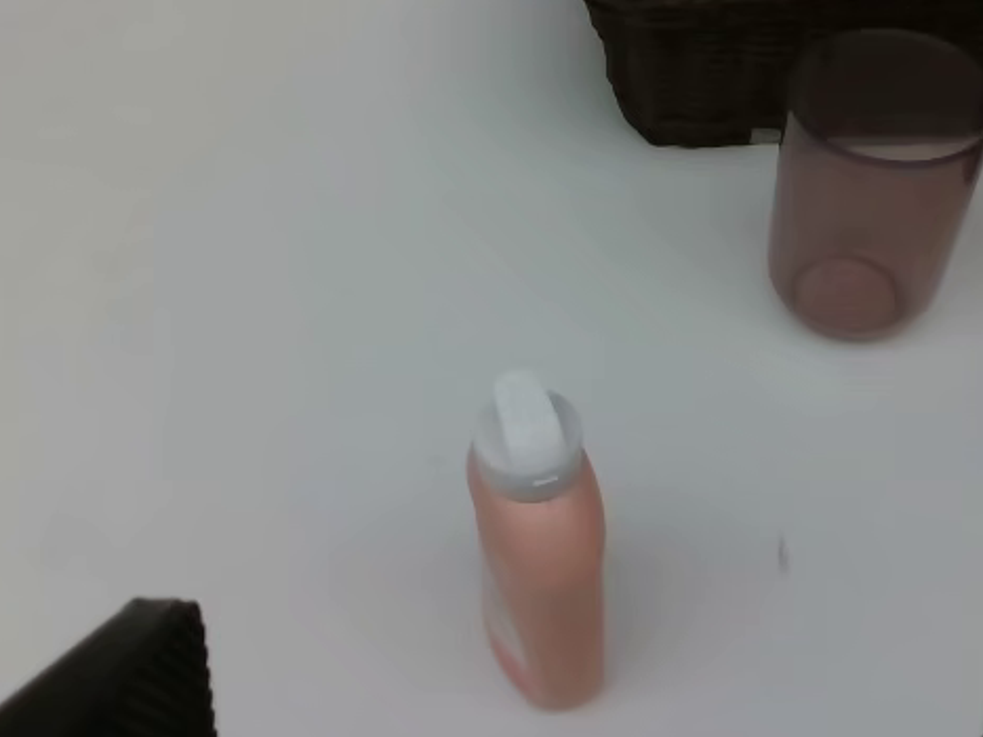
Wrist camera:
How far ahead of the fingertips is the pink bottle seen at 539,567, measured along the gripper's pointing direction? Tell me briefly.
About 16.9 cm.
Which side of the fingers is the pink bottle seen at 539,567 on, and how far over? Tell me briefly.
About 1.0 cm to the left.
